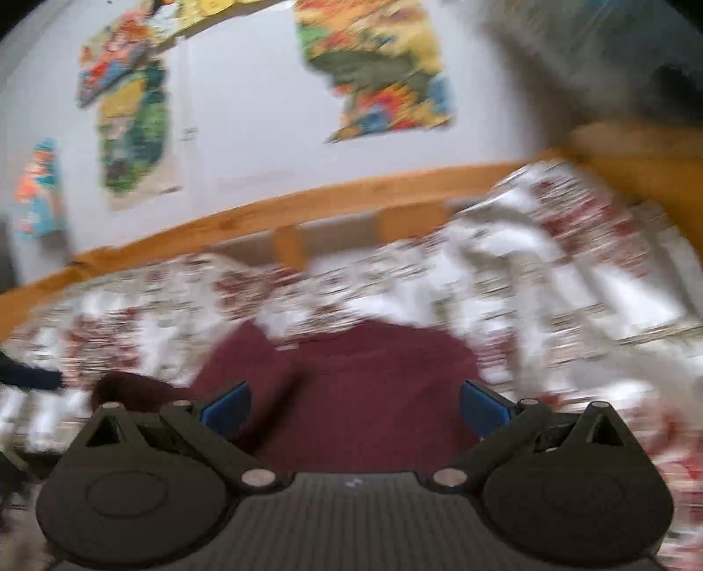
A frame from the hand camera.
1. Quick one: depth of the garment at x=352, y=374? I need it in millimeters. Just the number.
296
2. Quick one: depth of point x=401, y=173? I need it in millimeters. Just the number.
518
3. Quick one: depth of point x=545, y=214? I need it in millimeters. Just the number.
315
